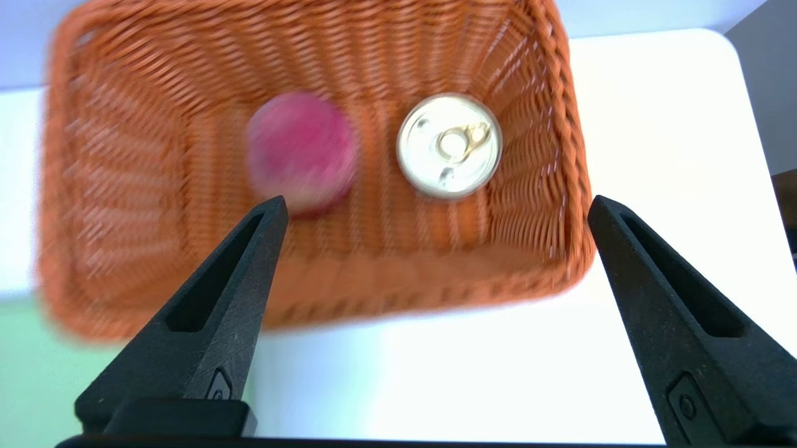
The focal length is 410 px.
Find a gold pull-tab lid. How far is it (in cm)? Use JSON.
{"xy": [461, 139], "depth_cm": 29.2}
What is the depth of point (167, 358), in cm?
6.6
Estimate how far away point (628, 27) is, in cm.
32.7
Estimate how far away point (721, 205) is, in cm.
31.1
